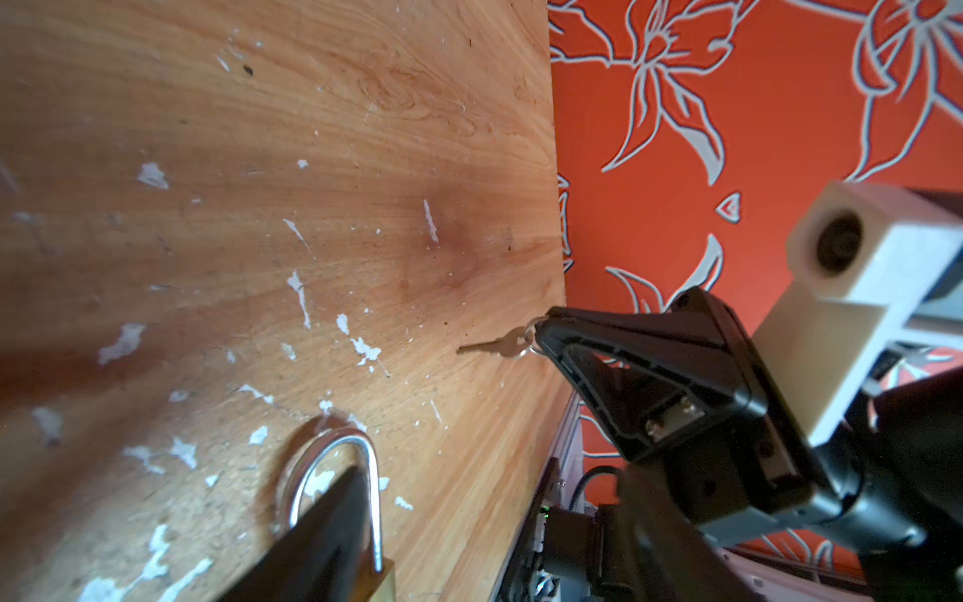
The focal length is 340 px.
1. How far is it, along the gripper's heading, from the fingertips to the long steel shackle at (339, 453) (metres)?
0.046
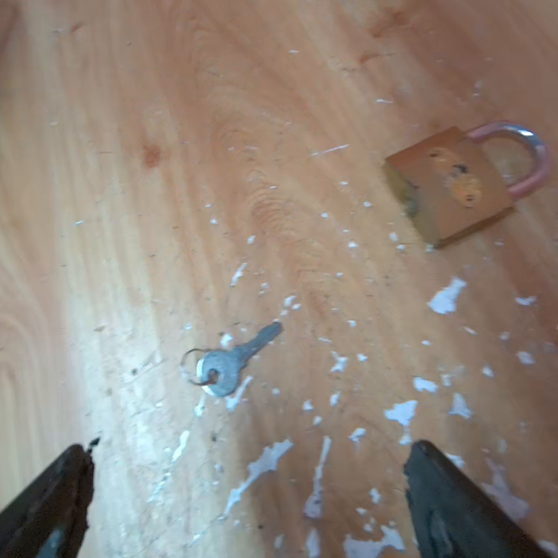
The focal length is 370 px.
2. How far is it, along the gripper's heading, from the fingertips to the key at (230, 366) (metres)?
0.071
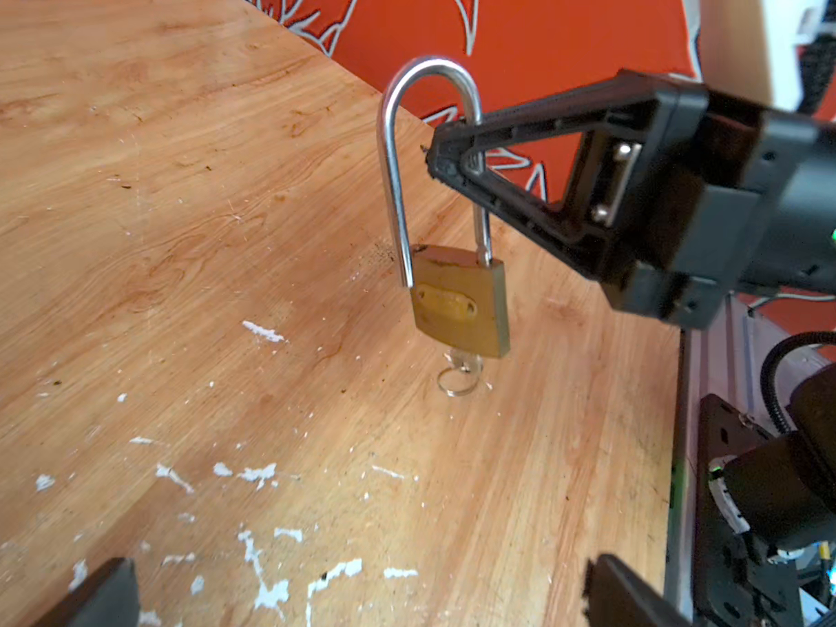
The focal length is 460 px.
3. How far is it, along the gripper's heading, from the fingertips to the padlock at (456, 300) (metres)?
0.135
